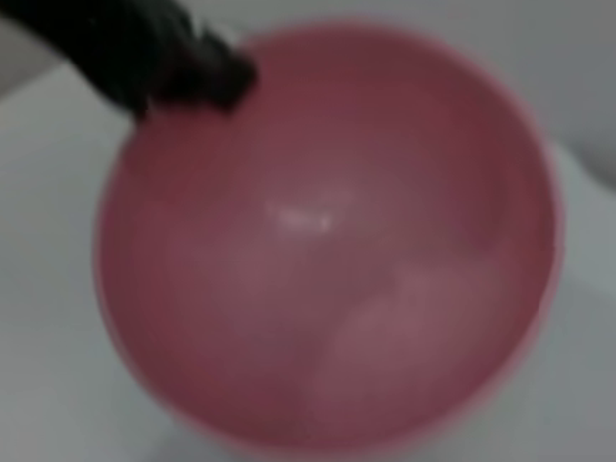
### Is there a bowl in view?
Yes.

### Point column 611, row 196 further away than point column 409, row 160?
Yes.

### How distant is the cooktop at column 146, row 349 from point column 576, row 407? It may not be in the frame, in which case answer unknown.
unknown

